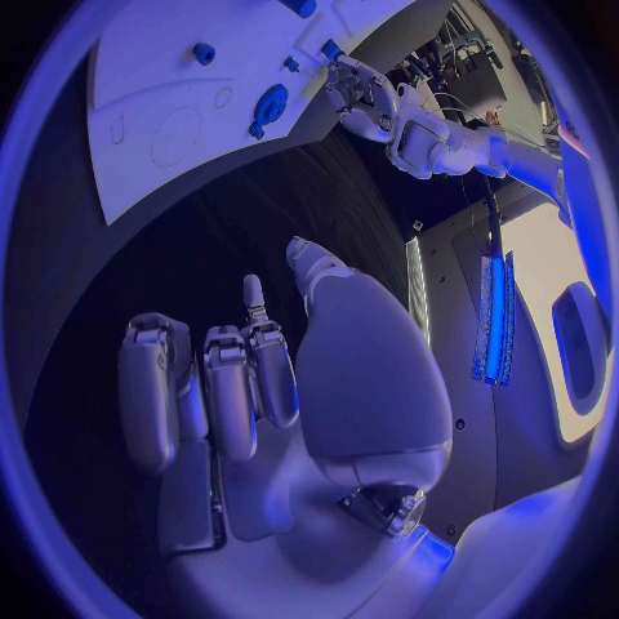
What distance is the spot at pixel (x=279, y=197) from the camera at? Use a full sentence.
In this image, the depth of the spot at pixel (x=279, y=197) is roughly 41.2 cm.
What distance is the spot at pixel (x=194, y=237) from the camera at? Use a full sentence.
In this image, the depth of the spot at pixel (x=194, y=237) is roughly 23.5 cm.
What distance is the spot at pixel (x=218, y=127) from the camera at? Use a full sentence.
In this image, the depth of the spot at pixel (x=218, y=127) is roughly 16.1 cm.
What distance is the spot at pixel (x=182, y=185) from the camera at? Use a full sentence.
In this image, the depth of the spot at pixel (x=182, y=185) is roughly 19.6 cm.
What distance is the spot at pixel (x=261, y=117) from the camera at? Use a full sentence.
In this image, the depth of the spot at pixel (x=261, y=117) is roughly 19.7 cm.
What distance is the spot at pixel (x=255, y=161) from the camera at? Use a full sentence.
In this image, the depth of the spot at pixel (x=255, y=161) is roughly 34.9 cm.
